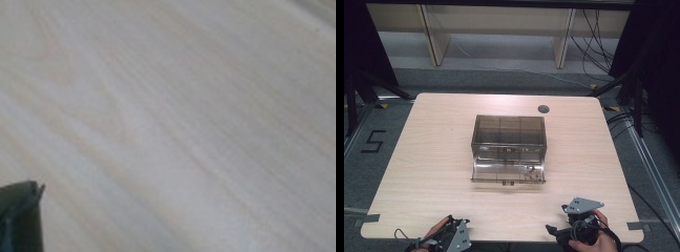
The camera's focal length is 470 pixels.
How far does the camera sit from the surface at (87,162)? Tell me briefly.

Around 0.145 m.

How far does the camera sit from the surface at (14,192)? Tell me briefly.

Around 0.088 m.

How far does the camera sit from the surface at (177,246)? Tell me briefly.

Around 0.128 m.

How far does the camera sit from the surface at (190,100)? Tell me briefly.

Around 0.153 m.

